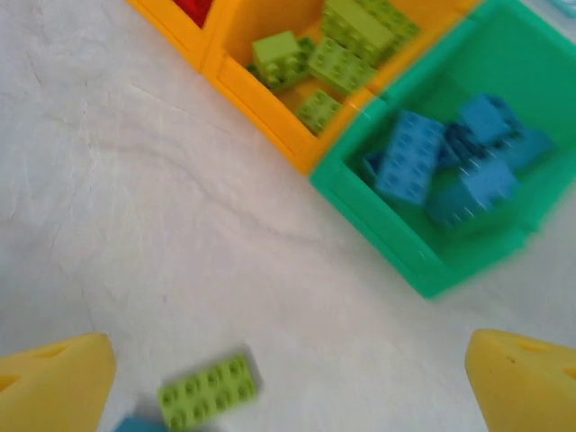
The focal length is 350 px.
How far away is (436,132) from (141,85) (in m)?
0.246

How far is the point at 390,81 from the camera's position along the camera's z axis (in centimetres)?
22.1

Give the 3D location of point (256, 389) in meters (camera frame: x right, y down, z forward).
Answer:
(-0.019, 0.122, 0.249)

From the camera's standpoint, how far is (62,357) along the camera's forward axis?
75mm

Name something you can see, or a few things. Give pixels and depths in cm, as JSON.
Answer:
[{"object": "green bin", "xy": [432, 260], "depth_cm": 22.8}]

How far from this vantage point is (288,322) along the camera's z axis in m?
0.261

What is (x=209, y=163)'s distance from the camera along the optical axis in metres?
0.291

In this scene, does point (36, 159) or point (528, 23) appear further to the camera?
point (36, 159)

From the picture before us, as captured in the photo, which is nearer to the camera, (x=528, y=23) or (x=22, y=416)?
(x=22, y=416)

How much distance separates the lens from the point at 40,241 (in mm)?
273

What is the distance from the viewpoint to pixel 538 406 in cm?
6.8

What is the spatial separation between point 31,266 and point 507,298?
0.364 meters

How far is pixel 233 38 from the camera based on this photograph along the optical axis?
25.9cm

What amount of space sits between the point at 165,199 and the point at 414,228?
0.649 ft

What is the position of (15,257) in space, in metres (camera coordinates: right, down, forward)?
(-0.207, 0.031, 0.270)

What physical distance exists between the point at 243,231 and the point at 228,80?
116mm

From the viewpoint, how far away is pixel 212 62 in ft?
0.873

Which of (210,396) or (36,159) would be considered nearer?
(210,396)
